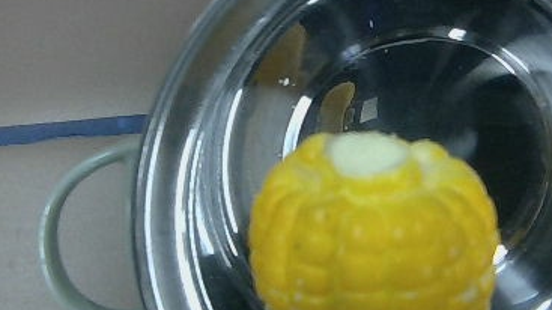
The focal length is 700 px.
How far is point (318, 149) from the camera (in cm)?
12.9
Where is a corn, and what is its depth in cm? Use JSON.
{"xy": [375, 227], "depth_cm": 11.5}
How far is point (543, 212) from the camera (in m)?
0.346
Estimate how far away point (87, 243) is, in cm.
37.7
